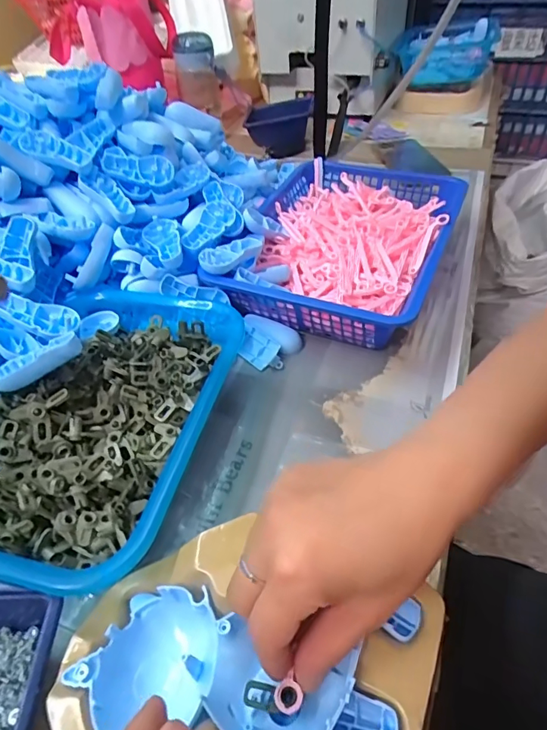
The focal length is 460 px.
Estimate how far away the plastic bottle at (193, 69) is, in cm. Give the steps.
Edges: (190, 32), (201, 110)
Actual size ≈ 14.2 cm
Size in pixels = √((201 − 190)² + (110 − 32)²) = 79 px
Distance = focal length × actual size / size in pixels = 460 × 14.2 / 79 = 82.7 cm
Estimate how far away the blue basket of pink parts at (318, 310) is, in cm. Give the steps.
Edges: (198, 265), (398, 329)
Actual size ≈ 23.8 cm
Size in pixels = √((398 − 198)² + (329 − 265)²) = 210 px
Distance = focal length × actual size / size in pixels = 460 × 23.8 / 210 = 52.1 cm
